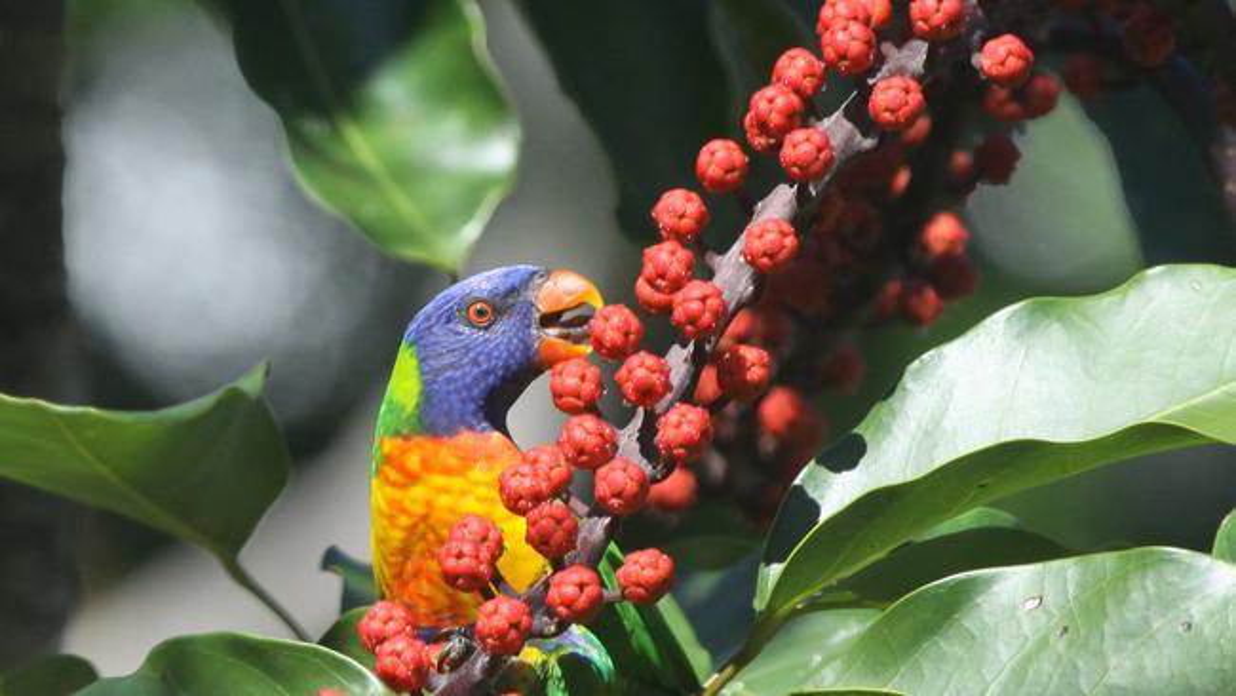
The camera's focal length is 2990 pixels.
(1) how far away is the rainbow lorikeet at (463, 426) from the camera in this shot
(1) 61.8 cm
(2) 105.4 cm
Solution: 2
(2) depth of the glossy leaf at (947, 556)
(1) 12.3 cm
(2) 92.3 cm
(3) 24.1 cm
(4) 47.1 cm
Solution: 2
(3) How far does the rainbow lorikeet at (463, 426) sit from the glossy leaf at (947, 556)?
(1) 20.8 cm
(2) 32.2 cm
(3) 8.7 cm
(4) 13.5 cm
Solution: 1
